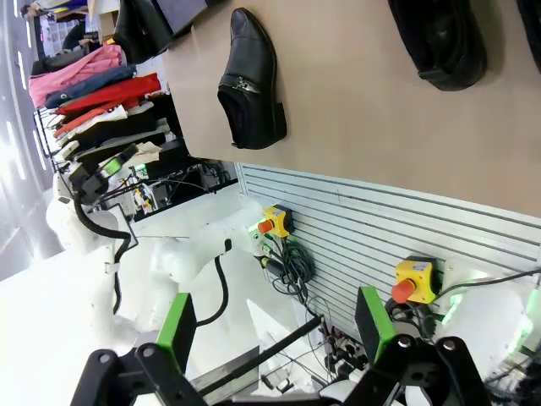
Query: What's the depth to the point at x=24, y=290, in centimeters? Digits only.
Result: 111.1
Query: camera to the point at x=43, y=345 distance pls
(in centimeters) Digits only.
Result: 105.1
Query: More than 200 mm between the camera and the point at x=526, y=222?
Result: Yes.
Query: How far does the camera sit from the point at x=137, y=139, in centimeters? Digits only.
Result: 195.6
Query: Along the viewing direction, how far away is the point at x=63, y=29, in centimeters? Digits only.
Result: 453.1
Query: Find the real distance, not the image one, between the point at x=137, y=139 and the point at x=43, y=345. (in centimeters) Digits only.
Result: 144.6
